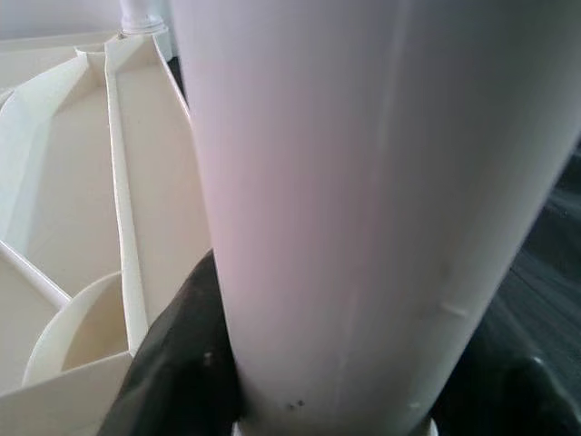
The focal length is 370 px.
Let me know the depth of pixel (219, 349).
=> roughly 5.8 cm
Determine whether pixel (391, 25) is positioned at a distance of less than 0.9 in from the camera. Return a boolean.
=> false
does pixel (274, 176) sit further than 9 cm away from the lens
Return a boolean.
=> false
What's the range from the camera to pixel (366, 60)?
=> roughly 4.4 cm
